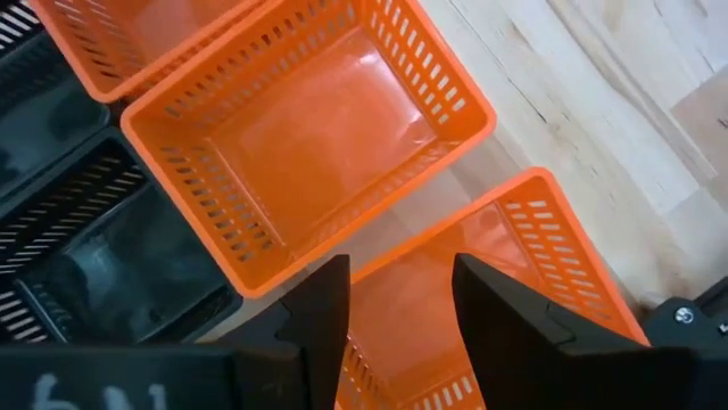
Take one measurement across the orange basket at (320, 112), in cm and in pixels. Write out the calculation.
Physical size ≈ 14.6 cm
Edges: (181, 209), (433, 29)
Size in the image = √((433 − 181)² + (209 − 29)²) = 310 px
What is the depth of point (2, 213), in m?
0.18
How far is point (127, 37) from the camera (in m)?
0.23
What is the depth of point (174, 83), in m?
0.18
